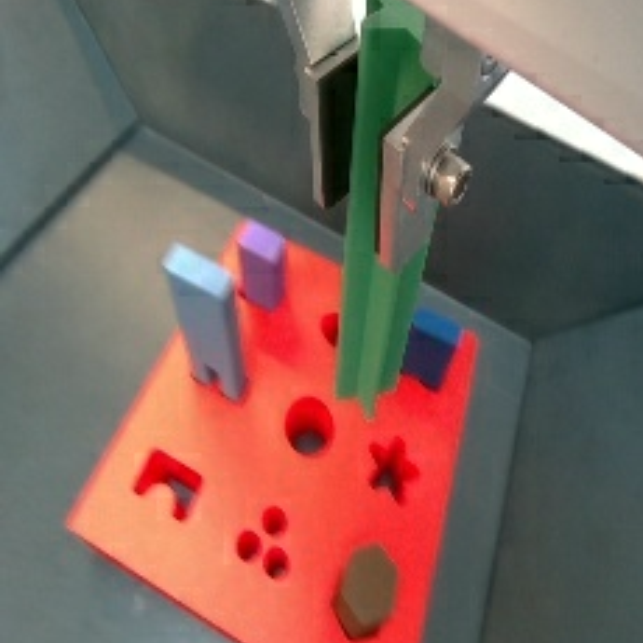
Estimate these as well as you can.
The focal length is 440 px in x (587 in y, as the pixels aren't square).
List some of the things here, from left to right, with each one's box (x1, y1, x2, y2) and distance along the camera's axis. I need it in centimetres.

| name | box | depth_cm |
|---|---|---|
| light blue block | [162, 243, 246, 400] | 26.1 |
| purple block | [238, 221, 285, 310] | 33.3 |
| brown hexagonal block | [333, 545, 397, 640] | 23.4 |
| dark blue block | [403, 310, 461, 391] | 31.9 |

